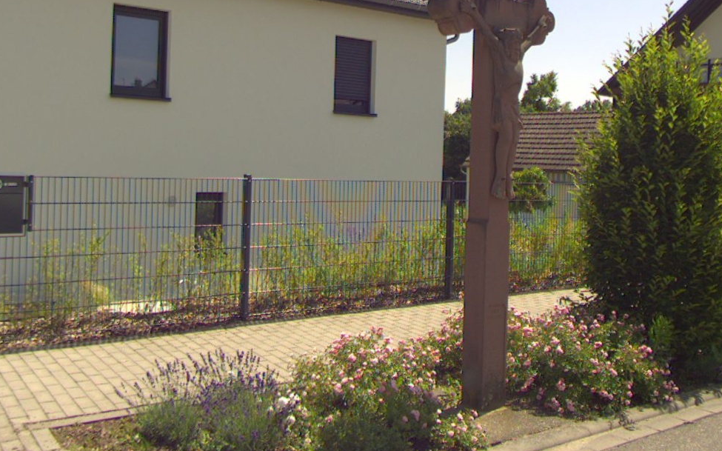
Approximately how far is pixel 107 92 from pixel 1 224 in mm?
6131

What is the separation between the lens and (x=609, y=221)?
20.0ft

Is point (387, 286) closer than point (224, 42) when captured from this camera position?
Yes

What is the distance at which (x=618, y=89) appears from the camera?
632 cm

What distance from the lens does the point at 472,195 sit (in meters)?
4.66

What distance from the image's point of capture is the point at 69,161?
10.6m

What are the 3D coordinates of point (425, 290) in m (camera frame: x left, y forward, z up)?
(-0.72, 8.38, -0.69)

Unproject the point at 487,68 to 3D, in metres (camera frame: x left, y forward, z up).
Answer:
(-0.79, 4.53, 0.94)

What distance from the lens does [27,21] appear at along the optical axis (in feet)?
32.8

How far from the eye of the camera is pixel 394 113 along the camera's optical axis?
14.2 meters

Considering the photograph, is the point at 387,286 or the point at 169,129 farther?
the point at 169,129

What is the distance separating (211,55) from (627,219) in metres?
7.83

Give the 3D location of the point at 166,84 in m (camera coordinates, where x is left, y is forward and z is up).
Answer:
(3.11, 11.37, 2.16)

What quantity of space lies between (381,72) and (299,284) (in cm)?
659

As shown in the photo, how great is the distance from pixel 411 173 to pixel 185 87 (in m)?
5.03

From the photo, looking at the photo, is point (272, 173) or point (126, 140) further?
point (272, 173)

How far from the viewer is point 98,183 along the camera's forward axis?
1090cm

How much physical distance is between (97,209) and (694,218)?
8336 millimetres

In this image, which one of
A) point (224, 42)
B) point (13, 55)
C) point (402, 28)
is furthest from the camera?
point (402, 28)

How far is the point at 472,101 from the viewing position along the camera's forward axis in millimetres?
4602

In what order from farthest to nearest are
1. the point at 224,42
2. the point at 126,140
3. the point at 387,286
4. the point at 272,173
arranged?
1. the point at 272,173
2. the point at 224,42
3. the point at 126,140
4. the point at 387,286

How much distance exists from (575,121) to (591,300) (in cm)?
2891

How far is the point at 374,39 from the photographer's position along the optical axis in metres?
13.7
